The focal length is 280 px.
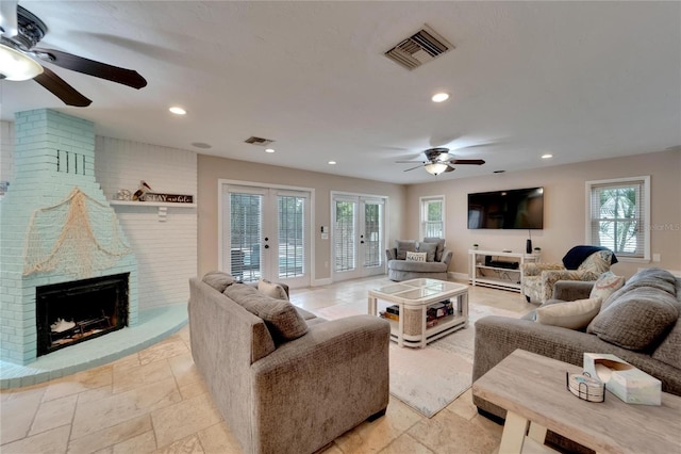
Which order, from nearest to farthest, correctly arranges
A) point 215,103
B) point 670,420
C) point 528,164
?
1. point 670,420
2. point 215,103
3. point 528,164

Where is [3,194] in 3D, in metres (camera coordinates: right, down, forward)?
(-3.55, -0.34, 2.96)

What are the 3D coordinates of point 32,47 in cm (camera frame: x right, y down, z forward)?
(-168, -98, 154)

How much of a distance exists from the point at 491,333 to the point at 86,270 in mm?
3777

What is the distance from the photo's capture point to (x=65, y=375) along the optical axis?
2.45 metres

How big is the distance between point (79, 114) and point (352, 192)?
4694 millimetres

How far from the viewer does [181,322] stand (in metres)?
3.51

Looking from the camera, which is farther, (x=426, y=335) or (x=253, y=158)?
(x=253, y=158)

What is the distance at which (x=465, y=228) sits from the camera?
653cm

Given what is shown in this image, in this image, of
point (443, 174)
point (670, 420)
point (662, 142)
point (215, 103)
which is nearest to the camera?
point (670, 420)

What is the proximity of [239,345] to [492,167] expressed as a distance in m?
5.49

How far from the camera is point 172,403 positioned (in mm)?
2074

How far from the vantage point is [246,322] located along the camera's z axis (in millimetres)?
1440

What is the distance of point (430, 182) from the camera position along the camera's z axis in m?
7.22

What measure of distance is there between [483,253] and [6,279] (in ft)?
22.5

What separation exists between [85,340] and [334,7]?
12.6 feet

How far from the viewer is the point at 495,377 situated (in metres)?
1.26

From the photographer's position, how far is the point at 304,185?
5637mm

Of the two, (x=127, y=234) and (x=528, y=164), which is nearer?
(x=127, y=234)

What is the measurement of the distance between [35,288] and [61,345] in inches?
25.1

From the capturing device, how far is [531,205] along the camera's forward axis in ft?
18.1

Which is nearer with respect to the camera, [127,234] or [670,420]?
[670,420]

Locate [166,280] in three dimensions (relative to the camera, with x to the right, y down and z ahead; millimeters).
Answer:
(-2503, 773, 4039)
